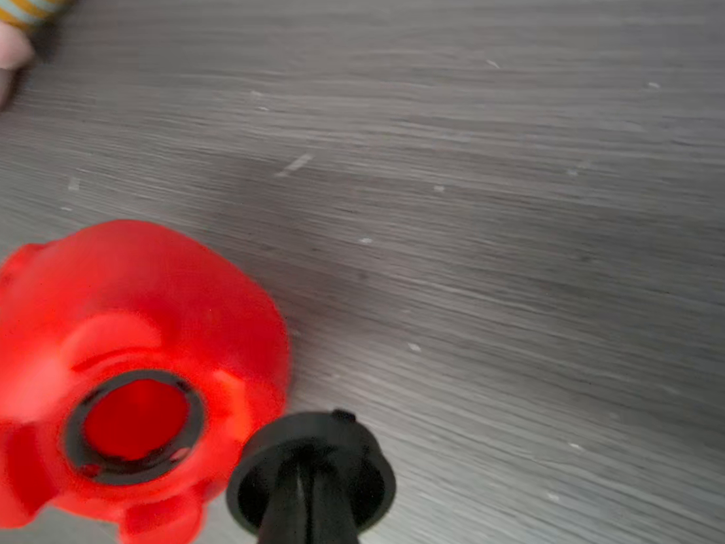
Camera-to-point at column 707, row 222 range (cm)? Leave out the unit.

17.1

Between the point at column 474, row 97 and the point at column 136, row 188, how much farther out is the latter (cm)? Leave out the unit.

7.7

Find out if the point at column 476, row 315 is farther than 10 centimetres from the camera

Yes.

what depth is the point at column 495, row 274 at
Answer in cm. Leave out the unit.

19.5

